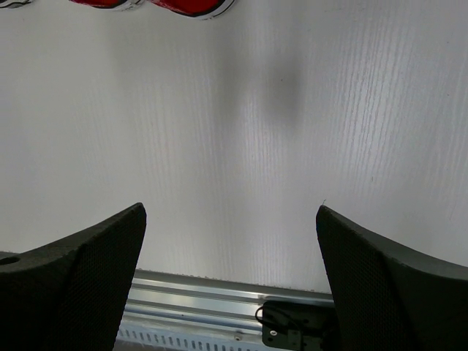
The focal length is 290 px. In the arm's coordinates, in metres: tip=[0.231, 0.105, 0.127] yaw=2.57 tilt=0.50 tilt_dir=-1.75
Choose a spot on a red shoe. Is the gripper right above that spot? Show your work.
Red shoe: at (203, 14)
Where the gripper would land: (258, 144)
Offset right in the image ~ -0.037 m
Offset up in the image ~ 0.099 m
Image right, in the arm's axes = (cos(yaw), sin(yaw)) = (cos(2.57), sin(2.57)) = (-0.841, 0.541)
Image up, in the arm's axes = (-sin(yaw), cos(yaw)) = (-0.541, -0.841)
Move = offset right * image right + offset up * image up = -0.037 * (-0.841, 0.541) + 0.099 * (-0.541, -0.841) = (-0.022, -0.103) m
Goal = tip + move = (0.231, 0.105) + (-0.022, -0.103) = (0.209, 0.002) m
Distance to move = sqrt((-0.022)**2 + (-0.103)**2) = 0.105 m
Lined up (within 0.02 m)? 0.105 >= 0.02, so no
